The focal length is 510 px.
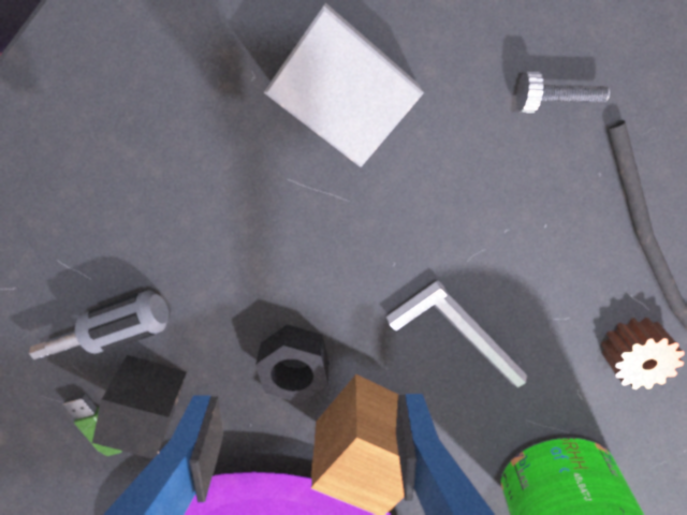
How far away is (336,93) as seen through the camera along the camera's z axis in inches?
7.06

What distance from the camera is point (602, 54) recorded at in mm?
190

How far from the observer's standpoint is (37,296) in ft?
0.807

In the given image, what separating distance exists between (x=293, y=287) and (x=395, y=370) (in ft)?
0.238

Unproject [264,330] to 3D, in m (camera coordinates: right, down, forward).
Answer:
(-0.039, 0.037, 0.255)

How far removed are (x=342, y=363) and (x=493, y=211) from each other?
108mm

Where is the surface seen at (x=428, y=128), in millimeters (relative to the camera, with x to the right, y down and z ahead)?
(34, -52, 204)

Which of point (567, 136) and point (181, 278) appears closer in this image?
point (567, 136)

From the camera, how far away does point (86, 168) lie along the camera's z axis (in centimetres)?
21.4

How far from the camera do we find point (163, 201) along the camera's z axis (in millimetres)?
221

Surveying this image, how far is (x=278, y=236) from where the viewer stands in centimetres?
22.9

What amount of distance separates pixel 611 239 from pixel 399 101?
120 mm

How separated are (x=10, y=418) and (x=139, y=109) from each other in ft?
0.664

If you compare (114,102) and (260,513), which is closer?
(114,102)

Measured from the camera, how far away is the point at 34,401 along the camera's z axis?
280mm

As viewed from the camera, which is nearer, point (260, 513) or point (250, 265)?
point (250, 265)

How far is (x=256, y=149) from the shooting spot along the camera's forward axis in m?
0.209

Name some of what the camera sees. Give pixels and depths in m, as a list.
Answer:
- nut (290,377): 0.260 m
- bolt (554,92): 0.187 m
- cube (359,447): 0.235 m
- screwdriver (112,325): 0.228 m
- hex key (462,324): 0.242 m
- USB stick (86,418): 0.275 m
